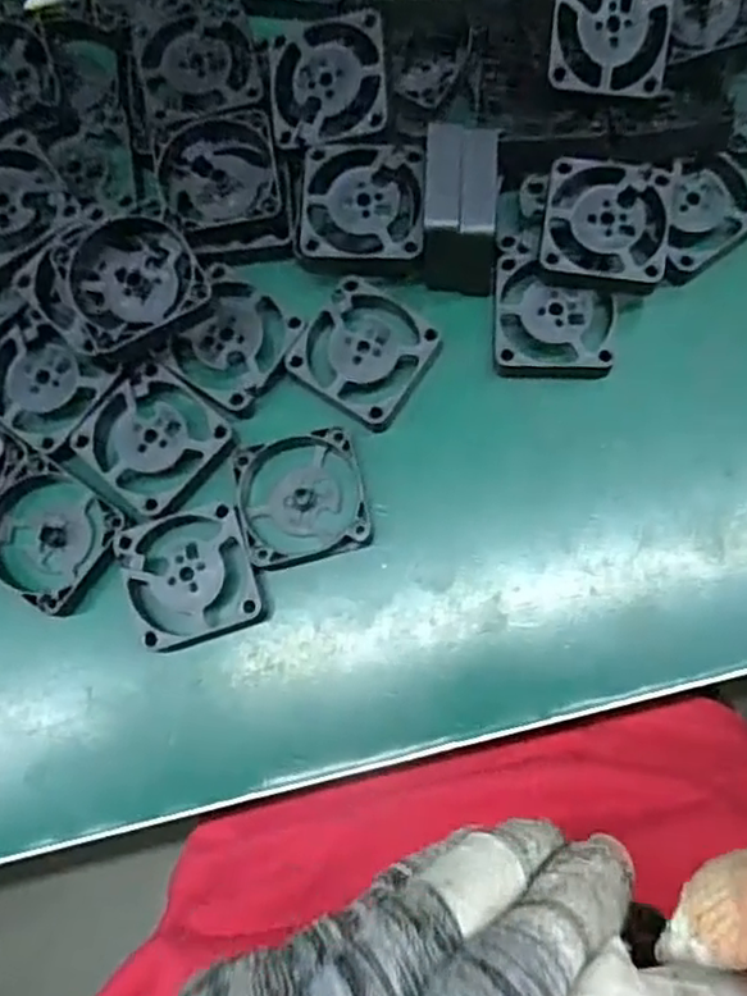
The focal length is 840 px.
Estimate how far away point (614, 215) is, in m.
0.274
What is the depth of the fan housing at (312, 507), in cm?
27.7
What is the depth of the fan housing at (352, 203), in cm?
28.2
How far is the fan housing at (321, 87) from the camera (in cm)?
27.9
